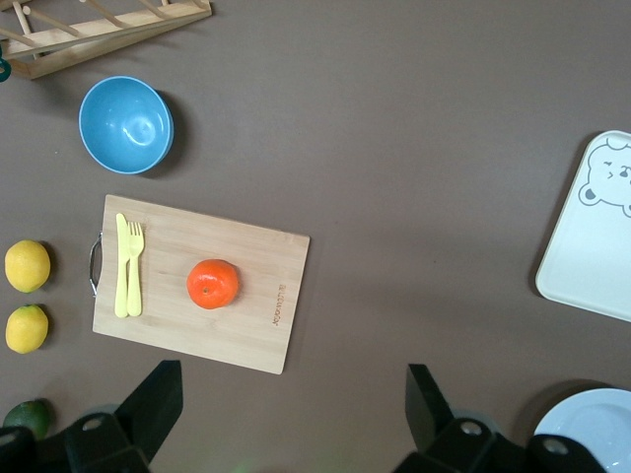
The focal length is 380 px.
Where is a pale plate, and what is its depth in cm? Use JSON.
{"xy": [592, 429], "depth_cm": 62.6}
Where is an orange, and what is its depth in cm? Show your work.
Pixel: (214, 284)
Edges: (186, 284), (241, 284)
Span in pixels = 241 - 186 = 55 px
True span: about 7.9 cm
Depth = focal length * true span / span in pixels = 380 * 7.9 / 55 = 54.6 cm
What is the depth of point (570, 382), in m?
0.624
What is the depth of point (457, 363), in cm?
62.9
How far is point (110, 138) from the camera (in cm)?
57.4
